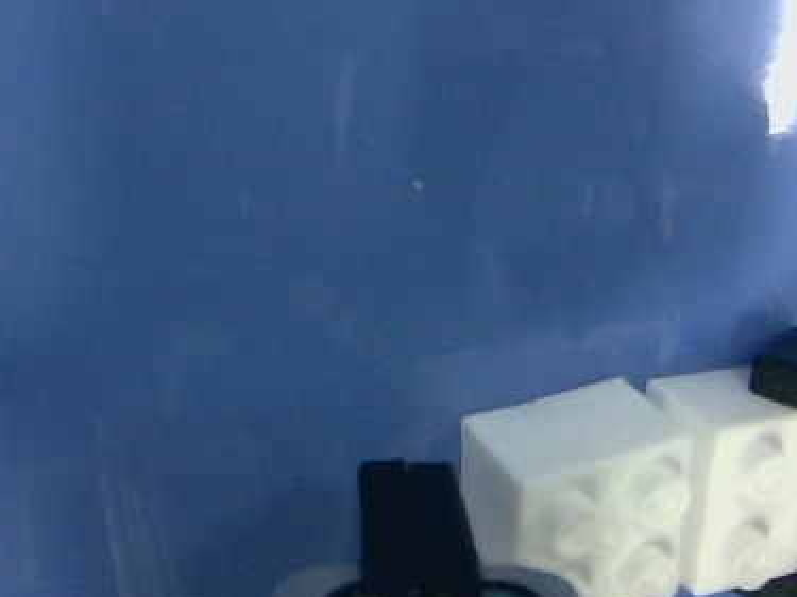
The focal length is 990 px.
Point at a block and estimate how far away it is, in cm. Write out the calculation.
Position in the image: (574, 491)
Opposite edges: (575, 391), (575, 587)
Size in the image = 587 − 391 = 196 px
True size ≈ 3.1 cm
Depth = focal length × true size ÷ size in the image = 990 × 3.1 ÷ 196 = 15.7 cm
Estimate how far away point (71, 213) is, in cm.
13.4
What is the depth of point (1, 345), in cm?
13.6
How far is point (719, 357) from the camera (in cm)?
18.3
